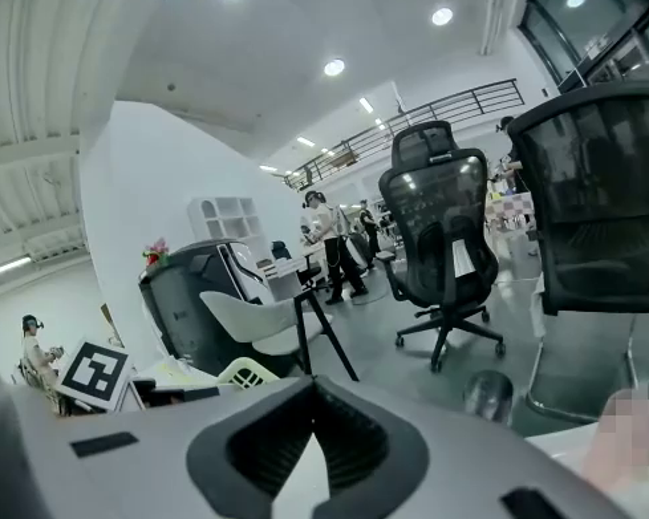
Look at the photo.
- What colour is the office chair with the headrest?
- The office chair with the headrest is black.
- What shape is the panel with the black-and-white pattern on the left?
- The patterned panel is square.
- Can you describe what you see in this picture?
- I see a large, bright indoor workspace with office chairs, a white folding-style chair, several people standing or sitting in the background, a black-and-white marker on the left and a railed upper level.
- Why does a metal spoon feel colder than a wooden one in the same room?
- Metal conducts heat away from your hand faster than wood does.
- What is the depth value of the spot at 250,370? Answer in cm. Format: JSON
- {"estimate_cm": 23}
